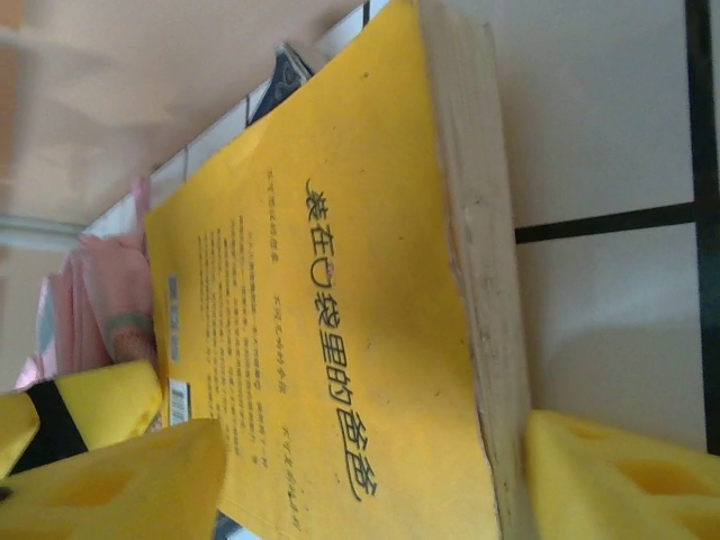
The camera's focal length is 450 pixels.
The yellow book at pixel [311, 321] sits 4 cm from the gripper's fingertips.
